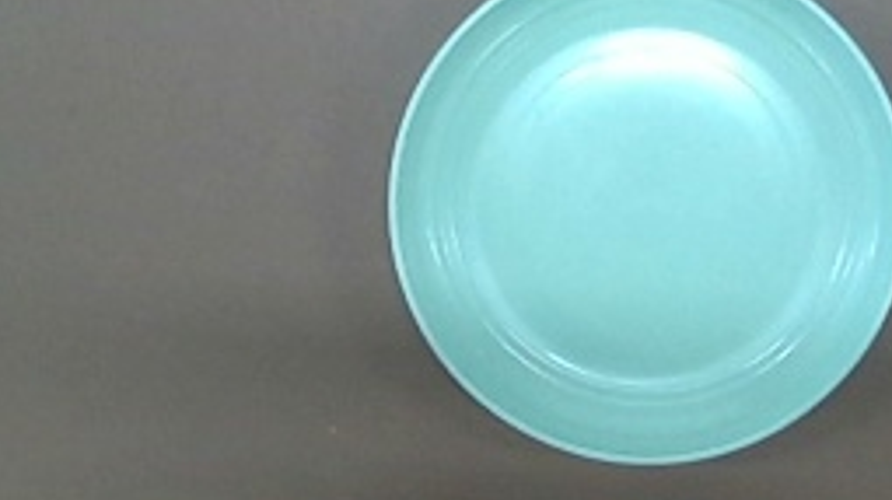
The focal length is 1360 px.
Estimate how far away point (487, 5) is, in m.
0.512
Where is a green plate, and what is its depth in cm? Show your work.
Pixel: (652, 197)
Edge pixels: (466, 388), (832, 23)
Apparent span = √((832 − 466)² + (388 − 23)²) = 517 px
True span ≈ 19.7 cm
Distance from the camera = focal length × true span / apparent span = 1360 × 19.7 / 517 = 51.8 cm
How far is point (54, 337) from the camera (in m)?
0.551
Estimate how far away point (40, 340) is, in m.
0.551
